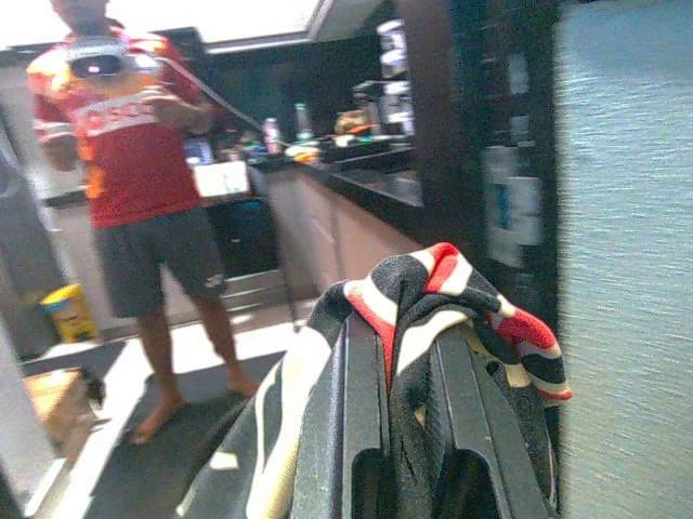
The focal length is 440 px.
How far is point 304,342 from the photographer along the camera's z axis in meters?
0.104

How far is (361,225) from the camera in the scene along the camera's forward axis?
0.995 meters

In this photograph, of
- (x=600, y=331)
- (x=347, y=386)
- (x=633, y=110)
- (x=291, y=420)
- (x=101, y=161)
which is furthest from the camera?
(x=101, y=161)

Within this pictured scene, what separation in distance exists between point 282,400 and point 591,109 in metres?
0.217

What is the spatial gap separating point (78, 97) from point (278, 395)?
54.15 inches

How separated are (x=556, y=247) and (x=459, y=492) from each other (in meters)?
0.225

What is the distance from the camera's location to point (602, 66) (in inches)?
8.52

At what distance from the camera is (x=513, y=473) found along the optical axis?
2.49 inches

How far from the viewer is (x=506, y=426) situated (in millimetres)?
70

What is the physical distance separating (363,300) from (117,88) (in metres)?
1.359

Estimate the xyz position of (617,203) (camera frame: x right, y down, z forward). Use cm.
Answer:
(14.7, -2.7, 23.7)

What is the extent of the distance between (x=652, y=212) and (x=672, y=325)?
2.99 inches

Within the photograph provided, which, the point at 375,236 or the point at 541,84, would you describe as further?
the point at 375,236

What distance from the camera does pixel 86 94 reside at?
1192 millimetres

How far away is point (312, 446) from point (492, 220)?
255 millimetres

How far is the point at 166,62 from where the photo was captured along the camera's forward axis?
4.080 ft

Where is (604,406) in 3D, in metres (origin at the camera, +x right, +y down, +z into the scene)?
(0.166, 0.097, 0.281)

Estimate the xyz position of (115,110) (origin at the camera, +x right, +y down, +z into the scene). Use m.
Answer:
(-0.635, -0.396, 1.213)

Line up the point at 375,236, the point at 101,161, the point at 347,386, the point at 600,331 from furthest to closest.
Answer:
the point at 101,161, the point at 375,236, the point at 600,331, the point at 347,386

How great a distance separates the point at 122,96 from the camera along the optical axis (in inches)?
47.70

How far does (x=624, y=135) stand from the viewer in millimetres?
225

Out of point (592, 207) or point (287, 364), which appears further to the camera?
point (592, 207)
